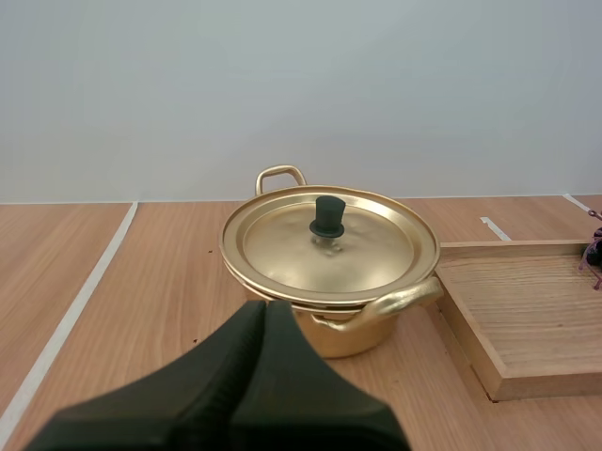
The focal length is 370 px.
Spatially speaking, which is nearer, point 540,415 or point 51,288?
point 540,415

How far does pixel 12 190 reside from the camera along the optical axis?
0.45 metres

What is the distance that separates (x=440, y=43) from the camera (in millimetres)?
413

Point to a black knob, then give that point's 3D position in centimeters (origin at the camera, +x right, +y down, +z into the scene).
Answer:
[329, 216], at (1.6, -0.6, 27.5)

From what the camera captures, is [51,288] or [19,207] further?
[19,207]

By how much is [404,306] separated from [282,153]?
1.005 ft

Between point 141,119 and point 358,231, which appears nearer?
point 358,231

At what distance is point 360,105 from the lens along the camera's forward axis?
0.44 m

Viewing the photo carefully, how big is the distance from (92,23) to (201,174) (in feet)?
0.63

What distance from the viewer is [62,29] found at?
365 mm

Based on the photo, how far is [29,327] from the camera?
29.1 cm

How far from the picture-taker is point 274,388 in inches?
2.48

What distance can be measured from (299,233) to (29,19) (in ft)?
1.14

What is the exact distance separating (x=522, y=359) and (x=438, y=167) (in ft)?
0.95

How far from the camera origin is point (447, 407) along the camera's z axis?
9.67 inches

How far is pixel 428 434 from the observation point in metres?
0.23

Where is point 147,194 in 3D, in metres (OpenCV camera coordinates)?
(-0.209, -0.039, 0.475)

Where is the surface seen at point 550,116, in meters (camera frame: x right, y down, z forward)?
(0.319, -0.142, 0.476)
